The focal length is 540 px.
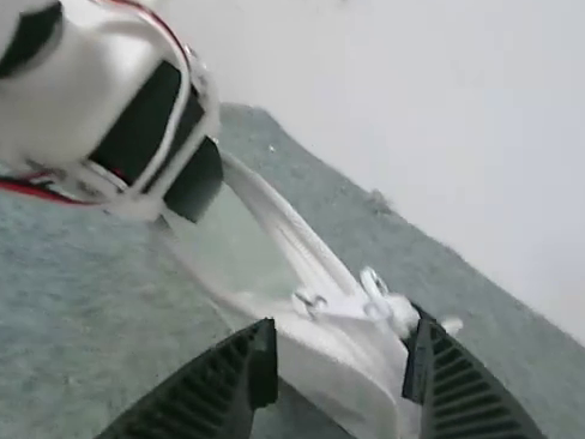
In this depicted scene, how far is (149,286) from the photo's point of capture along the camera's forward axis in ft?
1.26

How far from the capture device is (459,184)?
497 millimetres

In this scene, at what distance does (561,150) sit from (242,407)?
1.307 feet

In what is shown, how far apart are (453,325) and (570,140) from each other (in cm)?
17.2

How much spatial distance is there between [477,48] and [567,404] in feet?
0.96

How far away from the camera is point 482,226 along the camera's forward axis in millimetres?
486

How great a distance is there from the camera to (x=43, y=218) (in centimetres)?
42.5

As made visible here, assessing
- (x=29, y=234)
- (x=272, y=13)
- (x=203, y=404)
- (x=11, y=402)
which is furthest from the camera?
(x=272, y=13)

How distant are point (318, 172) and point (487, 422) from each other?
19.72 inches

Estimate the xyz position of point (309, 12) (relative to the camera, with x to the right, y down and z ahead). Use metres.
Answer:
(0.019, -0.227, 0.596)

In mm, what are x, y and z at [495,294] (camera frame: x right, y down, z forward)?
(179, 66, 466)

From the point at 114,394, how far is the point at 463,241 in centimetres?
33.4

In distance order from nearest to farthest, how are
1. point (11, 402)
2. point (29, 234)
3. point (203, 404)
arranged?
point (203, 404) → point (11, 402) → point (29, 234)

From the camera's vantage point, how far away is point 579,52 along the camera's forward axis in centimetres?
39.8

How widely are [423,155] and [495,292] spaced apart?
0.15 m

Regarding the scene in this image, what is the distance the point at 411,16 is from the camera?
503mm

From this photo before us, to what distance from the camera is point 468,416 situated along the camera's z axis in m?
0.09

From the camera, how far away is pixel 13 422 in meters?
0.28

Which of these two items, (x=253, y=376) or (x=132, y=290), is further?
(x=132, y=290)

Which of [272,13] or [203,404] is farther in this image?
[272,13]

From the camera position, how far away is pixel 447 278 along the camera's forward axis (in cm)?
46.7

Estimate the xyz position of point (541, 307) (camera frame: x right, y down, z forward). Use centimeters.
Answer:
(21.4, 7.6, 45.5)

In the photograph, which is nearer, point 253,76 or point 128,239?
point 128,239
